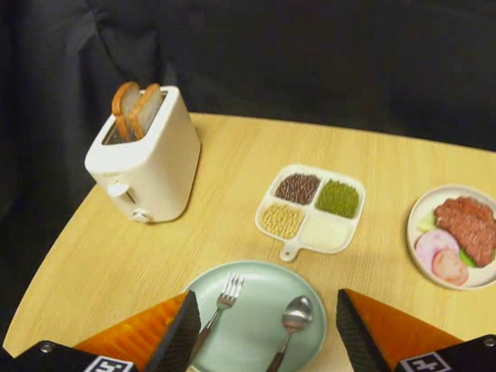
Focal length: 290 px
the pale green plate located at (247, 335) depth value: 33.8 cm
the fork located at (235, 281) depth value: 39.5 cm
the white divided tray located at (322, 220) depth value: 45.5 cm
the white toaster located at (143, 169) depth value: 38.0 cm
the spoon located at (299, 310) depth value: 33.8 cm
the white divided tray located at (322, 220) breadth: 16.7 cm
